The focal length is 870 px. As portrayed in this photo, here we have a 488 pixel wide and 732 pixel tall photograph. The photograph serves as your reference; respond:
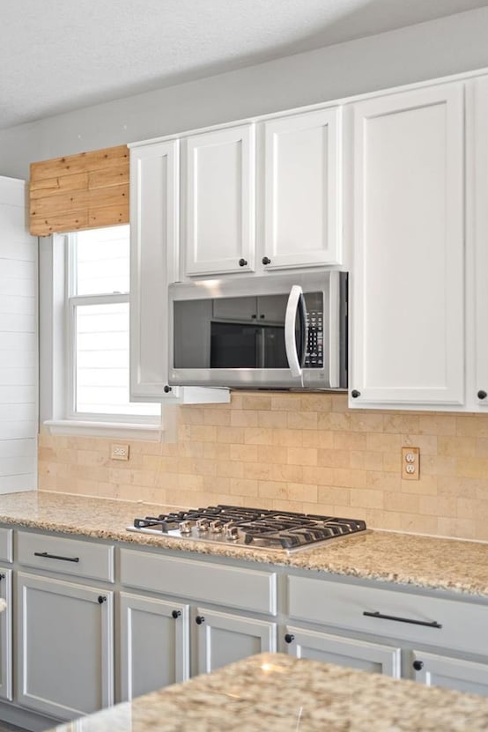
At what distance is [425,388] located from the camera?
2971 millimetres

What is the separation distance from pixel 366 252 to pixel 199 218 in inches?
31.7

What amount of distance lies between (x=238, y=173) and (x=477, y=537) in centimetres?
169

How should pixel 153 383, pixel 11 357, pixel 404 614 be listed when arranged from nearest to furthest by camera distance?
pixel 404 614, pixel 153 383, pixel 11 357

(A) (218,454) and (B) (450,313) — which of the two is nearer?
(B) (450,313)

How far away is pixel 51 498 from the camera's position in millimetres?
4411

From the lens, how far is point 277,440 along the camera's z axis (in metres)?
3.76

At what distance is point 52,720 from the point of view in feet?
12.1

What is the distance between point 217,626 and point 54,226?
7.70ft

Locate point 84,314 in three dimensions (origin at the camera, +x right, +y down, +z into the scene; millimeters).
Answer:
(-852, -272, 4618)

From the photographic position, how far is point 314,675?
1.55 meters

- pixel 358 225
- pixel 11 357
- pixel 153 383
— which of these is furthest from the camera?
pixel 11 357

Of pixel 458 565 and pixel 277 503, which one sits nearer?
pixel 458 565

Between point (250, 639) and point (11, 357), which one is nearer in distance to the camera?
point (250, 639)

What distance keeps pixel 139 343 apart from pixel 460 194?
1.56 m

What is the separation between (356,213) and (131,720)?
2212mm

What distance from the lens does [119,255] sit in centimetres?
448

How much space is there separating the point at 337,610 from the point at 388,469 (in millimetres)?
773

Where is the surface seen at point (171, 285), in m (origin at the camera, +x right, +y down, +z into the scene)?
(-0.30, -0.33, 3.61)

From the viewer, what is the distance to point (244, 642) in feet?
10.0

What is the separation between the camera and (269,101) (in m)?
3.78

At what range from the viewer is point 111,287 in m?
4.53

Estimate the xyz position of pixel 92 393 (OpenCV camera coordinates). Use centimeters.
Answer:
(-80, 14, 458)
